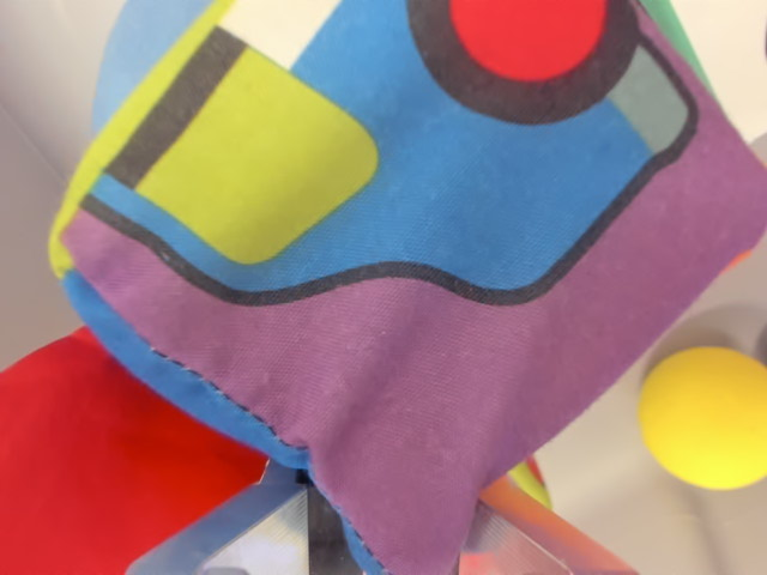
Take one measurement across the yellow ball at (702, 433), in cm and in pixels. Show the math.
Physical size ~ 6.0 cm
Endpoints: (702, 347), (702, 486)
Apparent size = 486 - 347 = 139 px
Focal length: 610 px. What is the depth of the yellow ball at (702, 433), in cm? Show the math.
Distance = focal length * physical size / apparent size = 610 * 6.0 / 139 = 26.3 cm
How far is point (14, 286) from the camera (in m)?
0.21
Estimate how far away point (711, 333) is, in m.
0.29
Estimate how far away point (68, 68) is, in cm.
25.8
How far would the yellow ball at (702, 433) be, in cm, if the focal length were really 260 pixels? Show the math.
Distance = focal length * physical size / apparent size = 260 * 6.0 / 139 = 11.2 cm
